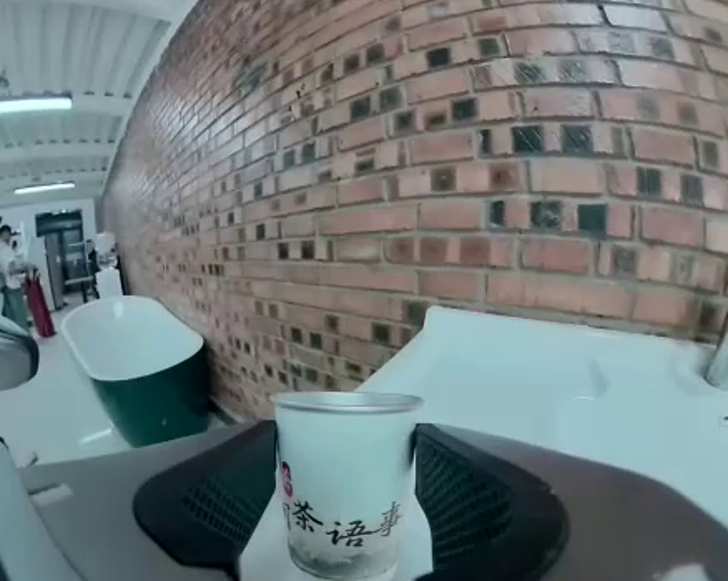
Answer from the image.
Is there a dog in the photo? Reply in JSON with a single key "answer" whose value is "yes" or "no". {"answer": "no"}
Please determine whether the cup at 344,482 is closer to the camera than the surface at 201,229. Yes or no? yes
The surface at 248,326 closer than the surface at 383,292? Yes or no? no
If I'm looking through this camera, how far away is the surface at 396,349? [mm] 525 millimetres
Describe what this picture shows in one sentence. A gripper with black fingers is at a white paper cup with Chinese writing, in a room with a brick wall, a green and white bathtub, a white basin and people in the background.
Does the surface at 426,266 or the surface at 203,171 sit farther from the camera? the surface at 203,171
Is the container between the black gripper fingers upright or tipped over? Upright
